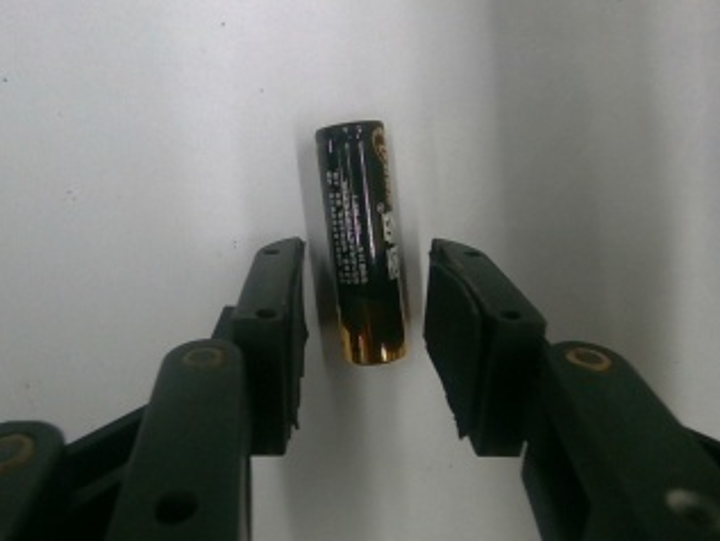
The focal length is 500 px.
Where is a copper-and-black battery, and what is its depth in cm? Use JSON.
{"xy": [353, 146], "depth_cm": 9.5}
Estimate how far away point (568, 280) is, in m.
0.12
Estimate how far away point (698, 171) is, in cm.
11.3
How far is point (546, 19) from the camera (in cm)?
10.6
